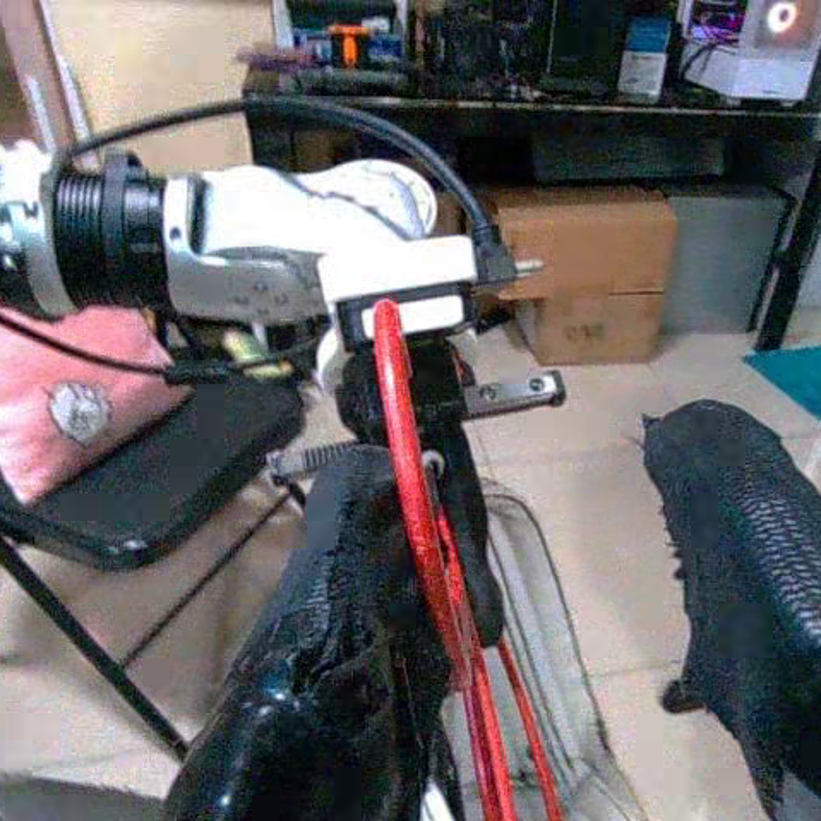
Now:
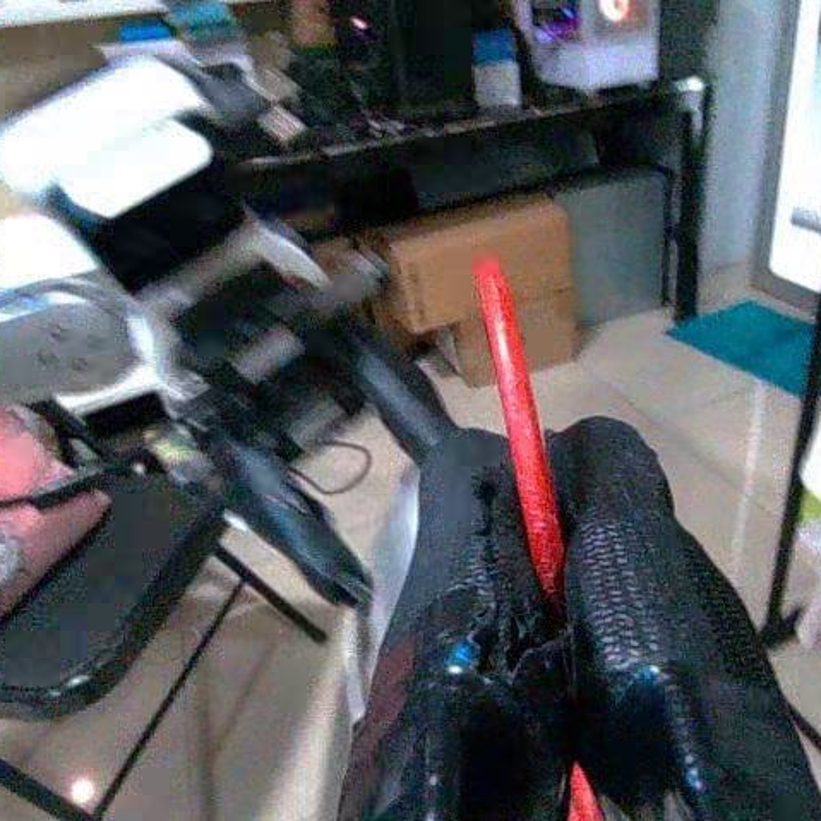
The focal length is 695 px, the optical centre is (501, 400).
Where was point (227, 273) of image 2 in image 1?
moved
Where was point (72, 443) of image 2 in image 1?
[168, 326]
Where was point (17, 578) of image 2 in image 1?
[101, 440]
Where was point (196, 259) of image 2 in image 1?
moved
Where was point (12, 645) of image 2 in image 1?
[84, 497]
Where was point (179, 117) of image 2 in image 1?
moved
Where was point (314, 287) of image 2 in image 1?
moved
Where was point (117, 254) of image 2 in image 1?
moved
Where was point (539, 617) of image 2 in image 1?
on the gripper
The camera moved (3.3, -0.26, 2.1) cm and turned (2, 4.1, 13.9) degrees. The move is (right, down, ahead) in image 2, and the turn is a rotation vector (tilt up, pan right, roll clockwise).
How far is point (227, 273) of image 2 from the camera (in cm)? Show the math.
Same point in image 1: it moved, so can't triangulate
Depth by eye: about 19.3 cm
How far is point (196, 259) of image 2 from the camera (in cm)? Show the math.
Same point in image 1: it moved, so can't triangulate
Depth by eye: about 18.8 cm
